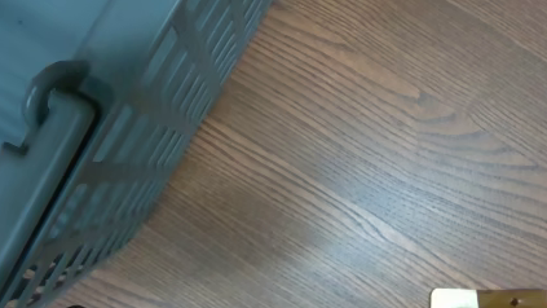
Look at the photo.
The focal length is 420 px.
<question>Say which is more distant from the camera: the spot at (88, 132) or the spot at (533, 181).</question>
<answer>The spot at (533, 181)</answer>
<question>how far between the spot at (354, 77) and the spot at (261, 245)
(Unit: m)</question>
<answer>~0.176 m</answer>
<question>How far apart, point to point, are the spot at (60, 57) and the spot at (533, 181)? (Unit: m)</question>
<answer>~0.435 m</answer>
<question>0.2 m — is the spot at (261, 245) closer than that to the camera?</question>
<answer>No</answer>
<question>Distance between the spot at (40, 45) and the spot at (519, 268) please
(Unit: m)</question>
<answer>~0.466 m</answer>
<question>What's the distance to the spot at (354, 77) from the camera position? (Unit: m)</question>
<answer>~0.389 m</answer>
